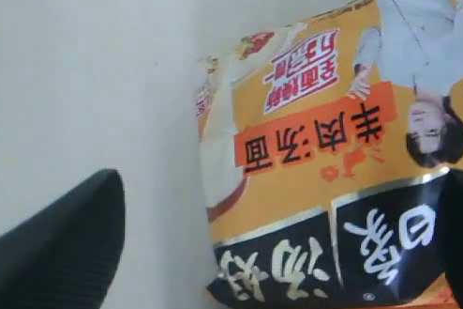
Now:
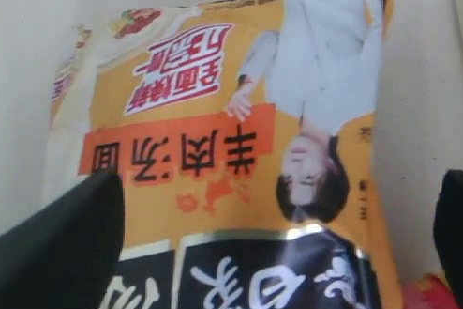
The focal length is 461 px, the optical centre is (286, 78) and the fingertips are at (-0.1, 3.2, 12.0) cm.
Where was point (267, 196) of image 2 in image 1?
[399, 152]
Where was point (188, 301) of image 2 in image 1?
[347, 251]
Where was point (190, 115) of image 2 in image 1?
[319, 104]
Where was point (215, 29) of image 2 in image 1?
[324, 35]
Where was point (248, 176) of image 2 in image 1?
[379, 141]
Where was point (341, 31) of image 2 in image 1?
[432, 16]
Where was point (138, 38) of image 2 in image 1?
[260, 55]
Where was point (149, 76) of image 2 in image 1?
[277, 81]
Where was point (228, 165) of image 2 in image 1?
[358, 137]
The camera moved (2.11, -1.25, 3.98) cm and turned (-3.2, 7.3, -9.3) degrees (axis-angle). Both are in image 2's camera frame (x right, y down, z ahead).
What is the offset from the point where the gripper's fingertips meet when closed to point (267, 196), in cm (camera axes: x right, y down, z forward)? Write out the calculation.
In image 1: (399, 152)
Lens distortion: small
Without the rotation = (399, 152) rotated by (3.2, -7.3, 9.3) degrees = (327, 137)
Shift in x = 327 − 267 = 60 px
Pixels from centre = 327 − 286 = 41 px
Depth = (focal length × move right − pixels from centre × move ahead) ÷ shift = (461 × 2.11 − 41 × 3.98) ÷ 60 = (972.71 − 163.18) ÷ 60 = 809.53 ÷ 60 = 13.5 cm
Right of the camera = (x − centre x) × depth ÷ focal length = (267 − 286) × 13.5 ÷ 461 = -0.6 cm
Down from the camera = (y − centre y) × depth ÷ focal length = (196 − 78) × 13.5 ÷ 461 = 3.5 cm
From the fingertips = (right, down, depth) − fingertips = (-0.6, 3.5, 13.5) − (-0.1, 3.2, 12.0) = (-0.5, 0.3, 1.5) cm
If I closed now, would that point be between the fingertips? maybe
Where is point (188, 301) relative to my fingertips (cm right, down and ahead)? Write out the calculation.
In image 1: (347, 251)
Lens distortion: small
Without the rotation = (347, 251) rotated by (3.2, -7.3, 9.3) degrees = (262, 224)
Shift in y = 224 − 301 = -77 px
Pixels from centre = 224 − 78 = 146 px
Depth = (focal length × move down − pixels from centre × move ahead) ÷ shift = (461 × (-1.25) − 146 × 3.98) ÷ (-77) = (-576.25 − 581.08) ÷ (-77) = -1157.33 ÷ (-77) = 15.0 cm
Right of the camera = (x − centre x) × depth ÷ focal length = (188 − 286) × 15.0 ÷ 461 = -3.2 cm
Down from the camera = (y − centre y) × depth ÷ focal length = (301 − 78) × 15.0 ÷ 461 = 7.3 cm
From the fingertips = (right, down, depth) − fingertips = (-3.2, 7.3, 15.0) − (-0.1, 3.2, 12.0) = (-3.1, 4.1, 3.0) cm
If I closed now, would that point be between the fingertips? no
